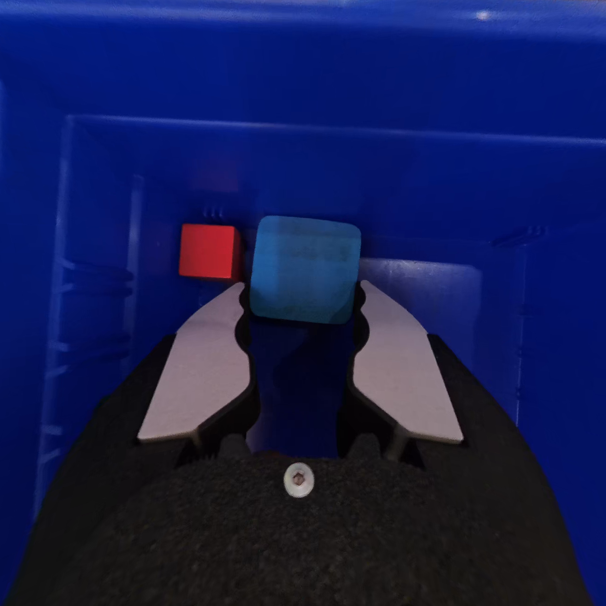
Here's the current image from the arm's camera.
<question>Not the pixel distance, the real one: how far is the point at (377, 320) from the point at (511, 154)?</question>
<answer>About 6.5 cm</answer>
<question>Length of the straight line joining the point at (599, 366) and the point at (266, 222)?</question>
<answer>About 15.6 cm</answer>
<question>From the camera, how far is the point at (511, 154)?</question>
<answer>About 7.7 cm</answer>
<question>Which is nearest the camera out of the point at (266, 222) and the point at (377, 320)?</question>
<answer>The point at (377, 320)</answer>
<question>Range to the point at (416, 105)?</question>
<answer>About 6.2 cm</answer>
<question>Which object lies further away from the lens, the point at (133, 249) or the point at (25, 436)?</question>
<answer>The point at (133, 249)</answer>
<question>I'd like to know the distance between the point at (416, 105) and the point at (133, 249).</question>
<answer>About 10.3 cm</answer>
